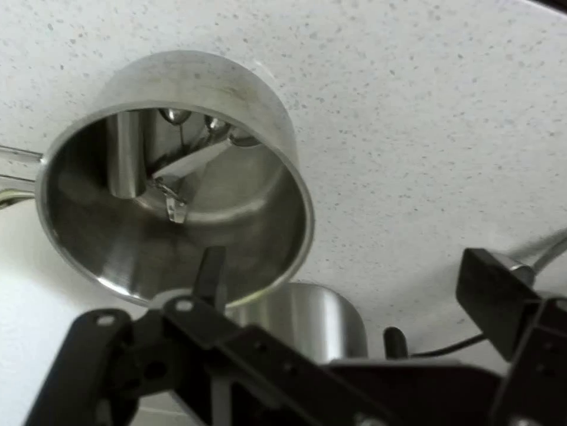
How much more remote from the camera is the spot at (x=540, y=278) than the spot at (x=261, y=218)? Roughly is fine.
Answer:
With the spot at (x=261, y=218) set to zero depth, the spot at (x=540, y=278) sits at 110 millimeters.
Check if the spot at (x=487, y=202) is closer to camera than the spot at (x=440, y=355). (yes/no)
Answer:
yes
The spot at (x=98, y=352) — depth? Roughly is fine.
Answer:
Along the camera's viewing axis, the spot at (x=98, y=352) is 93 millimeters out.
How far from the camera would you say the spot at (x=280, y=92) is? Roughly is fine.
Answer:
The estimated depth of the spot at (x=280, y=92) from the camera is 326 millimeters.
